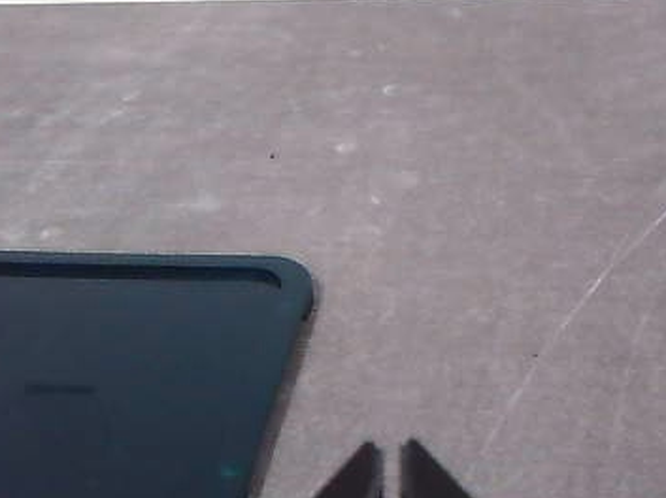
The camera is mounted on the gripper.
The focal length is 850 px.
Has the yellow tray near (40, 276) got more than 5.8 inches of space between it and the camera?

Not in this picture.

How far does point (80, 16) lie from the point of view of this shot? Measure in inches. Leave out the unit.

28.7

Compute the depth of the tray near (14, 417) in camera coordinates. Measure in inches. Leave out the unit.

12.1

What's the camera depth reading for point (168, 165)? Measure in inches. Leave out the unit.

18.9

